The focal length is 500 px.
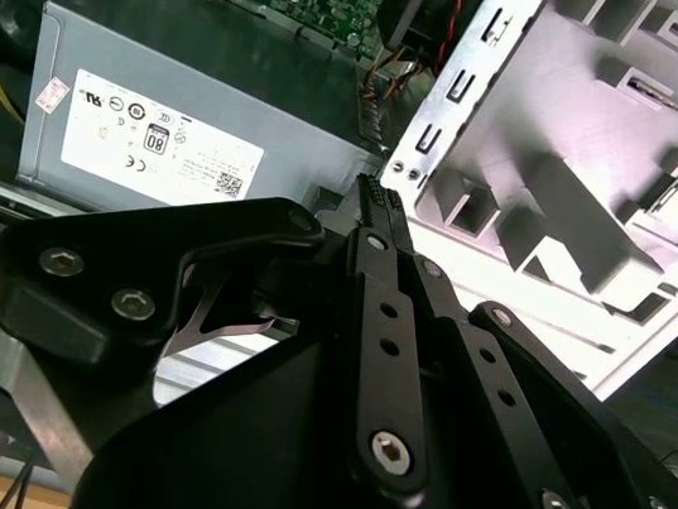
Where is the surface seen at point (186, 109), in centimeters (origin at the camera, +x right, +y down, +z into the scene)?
(-6.1, -5.8, 19.6)

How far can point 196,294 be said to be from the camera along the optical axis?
9.9cm

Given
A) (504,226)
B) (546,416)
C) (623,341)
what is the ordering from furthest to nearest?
(623,341), (504,226), (546,416)

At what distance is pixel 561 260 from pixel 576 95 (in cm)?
13.9

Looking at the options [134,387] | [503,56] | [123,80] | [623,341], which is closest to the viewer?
[134,387]

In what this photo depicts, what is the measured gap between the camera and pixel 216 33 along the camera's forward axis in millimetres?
238

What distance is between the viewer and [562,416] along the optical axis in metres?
0.099

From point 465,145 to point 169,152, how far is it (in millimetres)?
229

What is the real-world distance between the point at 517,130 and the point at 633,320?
0.605 ft

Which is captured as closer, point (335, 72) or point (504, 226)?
point (335, 72)

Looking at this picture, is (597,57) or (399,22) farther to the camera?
(597,57)

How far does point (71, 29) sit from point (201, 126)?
0.188 feet

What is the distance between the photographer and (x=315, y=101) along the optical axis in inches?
8.86

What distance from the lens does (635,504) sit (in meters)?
0.077

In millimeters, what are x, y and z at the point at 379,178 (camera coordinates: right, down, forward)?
(16, -30, 197)

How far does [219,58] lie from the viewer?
0.694ft

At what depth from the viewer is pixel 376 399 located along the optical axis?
0.071 meters

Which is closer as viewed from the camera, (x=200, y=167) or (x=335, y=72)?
(x=200, y=167)

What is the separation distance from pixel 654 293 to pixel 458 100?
312 millimetres

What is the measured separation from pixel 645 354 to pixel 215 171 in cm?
45.9

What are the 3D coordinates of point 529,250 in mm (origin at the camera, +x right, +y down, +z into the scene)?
(140, -3, 367)

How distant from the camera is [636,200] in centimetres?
38.2

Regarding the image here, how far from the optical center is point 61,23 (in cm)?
17.9
